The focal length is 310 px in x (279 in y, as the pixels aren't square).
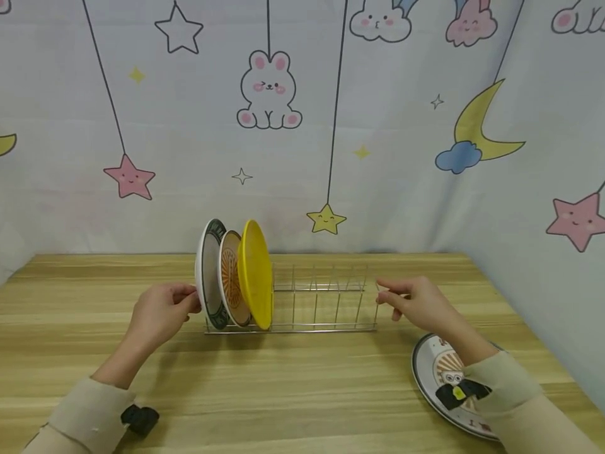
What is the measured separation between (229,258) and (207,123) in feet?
0.897

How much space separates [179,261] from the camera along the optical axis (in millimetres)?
670

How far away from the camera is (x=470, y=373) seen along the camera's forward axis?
0.375 metres

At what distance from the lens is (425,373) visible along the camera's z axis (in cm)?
47.2

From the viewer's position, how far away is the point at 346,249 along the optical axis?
74.8 cm

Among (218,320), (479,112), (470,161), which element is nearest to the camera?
(218,320)

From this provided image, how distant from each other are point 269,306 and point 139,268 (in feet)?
1.034

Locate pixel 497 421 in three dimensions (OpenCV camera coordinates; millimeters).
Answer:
(217, 242, 345)

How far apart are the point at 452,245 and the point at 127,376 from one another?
0.709 metres

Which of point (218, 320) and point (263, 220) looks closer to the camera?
point (218, 320)

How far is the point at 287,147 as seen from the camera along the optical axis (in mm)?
598

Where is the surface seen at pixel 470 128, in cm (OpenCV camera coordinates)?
(32.0, -21.0, 58.9)

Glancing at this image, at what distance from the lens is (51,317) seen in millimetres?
549

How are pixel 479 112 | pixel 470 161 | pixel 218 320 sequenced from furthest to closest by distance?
pixel 470 161, pixel 479 112, pixel 218 320

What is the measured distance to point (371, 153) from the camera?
0.606m

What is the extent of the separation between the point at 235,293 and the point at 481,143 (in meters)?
0.580

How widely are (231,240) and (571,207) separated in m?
0.566

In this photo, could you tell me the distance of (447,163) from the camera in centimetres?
62.8

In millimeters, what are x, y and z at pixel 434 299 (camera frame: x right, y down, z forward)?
(185, 113, 435)

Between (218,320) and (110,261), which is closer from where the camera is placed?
(218,320)

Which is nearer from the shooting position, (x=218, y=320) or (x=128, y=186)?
(x=218, y=320)

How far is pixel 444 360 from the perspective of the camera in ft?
1.641

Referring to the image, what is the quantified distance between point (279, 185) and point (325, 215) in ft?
0.429
